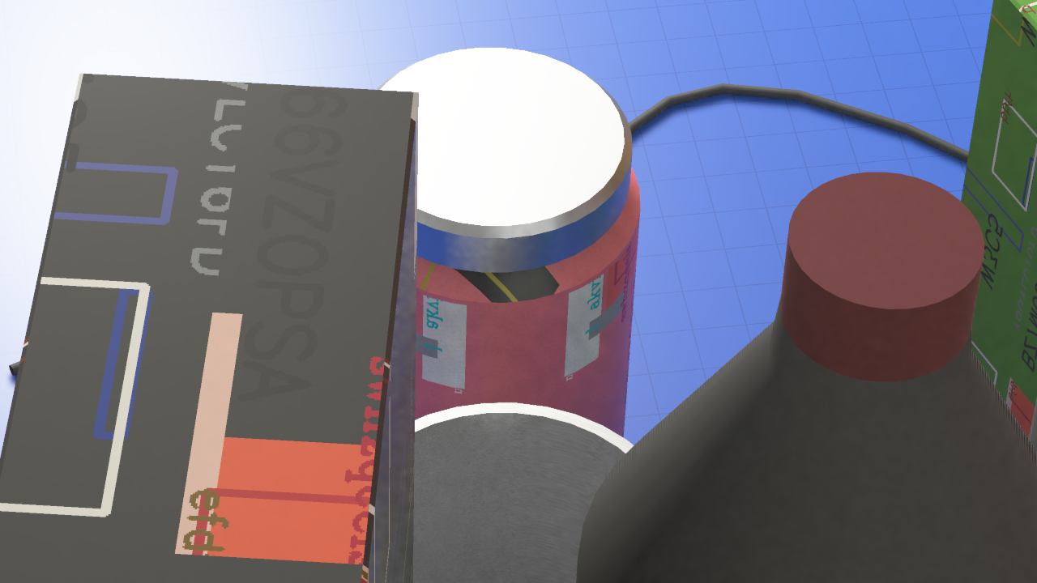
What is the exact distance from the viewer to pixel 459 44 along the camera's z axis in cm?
104.6

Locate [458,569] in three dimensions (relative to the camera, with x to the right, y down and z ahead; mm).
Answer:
(-14, 64, 821)

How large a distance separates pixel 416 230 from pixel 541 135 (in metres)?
0.238

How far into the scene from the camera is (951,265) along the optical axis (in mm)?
544

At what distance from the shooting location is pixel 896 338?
0.541 metres

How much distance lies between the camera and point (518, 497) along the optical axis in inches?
31.84

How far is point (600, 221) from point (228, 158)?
266mm

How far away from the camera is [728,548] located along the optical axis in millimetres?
569

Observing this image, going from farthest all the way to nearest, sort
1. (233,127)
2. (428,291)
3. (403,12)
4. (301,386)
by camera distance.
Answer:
(403,12)
(428,291)
(233,127)
(301,386)

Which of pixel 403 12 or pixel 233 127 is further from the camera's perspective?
pixel 403 12

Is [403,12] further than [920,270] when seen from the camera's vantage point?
Yes

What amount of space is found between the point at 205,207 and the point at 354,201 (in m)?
0.023

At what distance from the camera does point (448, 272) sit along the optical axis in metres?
0.826

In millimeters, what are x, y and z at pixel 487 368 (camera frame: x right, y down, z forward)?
(-7, 18, 840)

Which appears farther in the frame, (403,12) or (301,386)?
(403,12)

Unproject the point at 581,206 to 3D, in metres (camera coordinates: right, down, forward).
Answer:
(0.014, -0.019, 0.820)

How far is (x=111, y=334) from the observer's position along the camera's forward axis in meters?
0.541

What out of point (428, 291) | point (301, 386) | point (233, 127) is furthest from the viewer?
point (428, 291)

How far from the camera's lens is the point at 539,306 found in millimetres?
828

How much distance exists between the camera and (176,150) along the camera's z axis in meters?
0.570

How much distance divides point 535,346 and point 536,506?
4.5 cm

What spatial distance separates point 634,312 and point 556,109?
0.139 metres

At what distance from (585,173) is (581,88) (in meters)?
0.029
